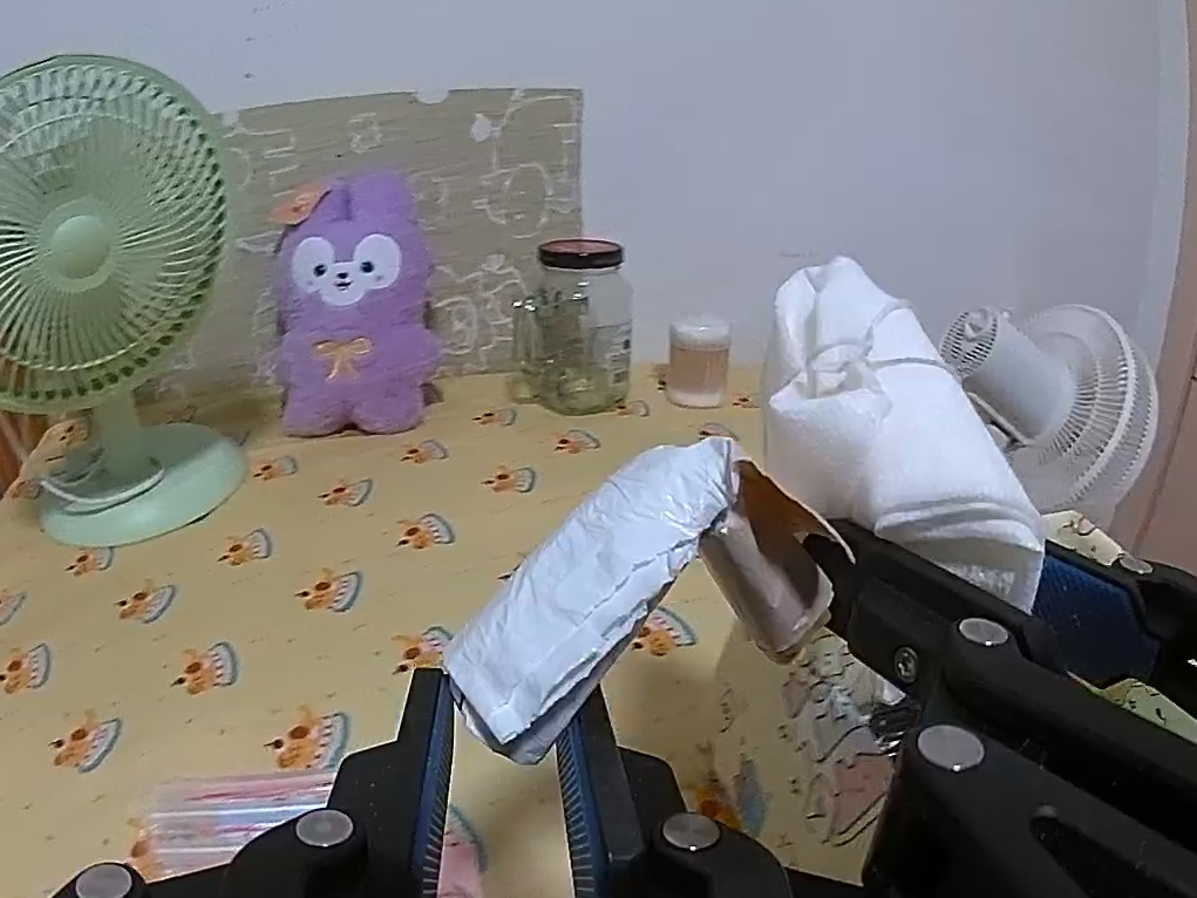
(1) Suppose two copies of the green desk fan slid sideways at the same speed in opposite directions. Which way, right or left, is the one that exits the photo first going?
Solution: Left
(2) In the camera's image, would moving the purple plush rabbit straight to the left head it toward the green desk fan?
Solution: Yes
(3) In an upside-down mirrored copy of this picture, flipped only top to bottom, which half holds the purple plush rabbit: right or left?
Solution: Left
